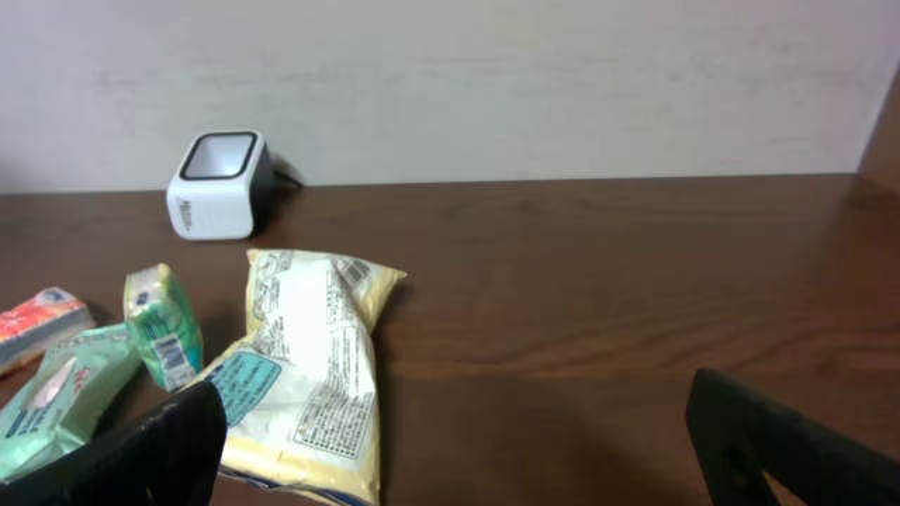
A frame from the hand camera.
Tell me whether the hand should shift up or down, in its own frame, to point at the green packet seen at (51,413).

In the tool frame, pointing straight at the green packet seen at (51,413) requires the gripper to move down.

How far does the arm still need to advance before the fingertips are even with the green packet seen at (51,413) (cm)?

The green packet seen at (51,413) is 12.7 centimeters ahead.

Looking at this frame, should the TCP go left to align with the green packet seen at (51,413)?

yes

